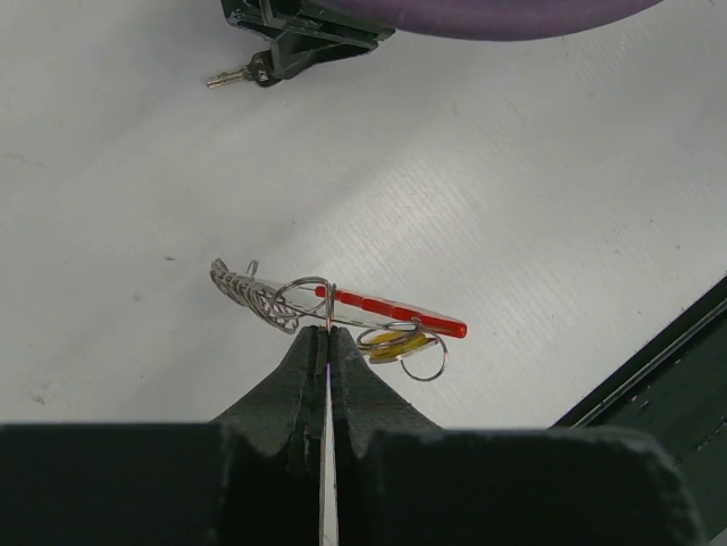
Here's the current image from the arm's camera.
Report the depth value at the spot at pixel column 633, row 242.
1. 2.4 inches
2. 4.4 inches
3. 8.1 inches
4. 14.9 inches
4
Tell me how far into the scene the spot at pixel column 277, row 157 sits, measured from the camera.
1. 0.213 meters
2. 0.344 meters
2
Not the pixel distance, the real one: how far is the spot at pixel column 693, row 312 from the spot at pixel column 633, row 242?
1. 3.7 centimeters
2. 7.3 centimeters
2
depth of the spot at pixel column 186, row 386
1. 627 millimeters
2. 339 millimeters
2
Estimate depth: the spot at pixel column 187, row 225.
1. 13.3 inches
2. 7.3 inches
1
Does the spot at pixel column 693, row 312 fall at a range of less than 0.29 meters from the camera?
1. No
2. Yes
1
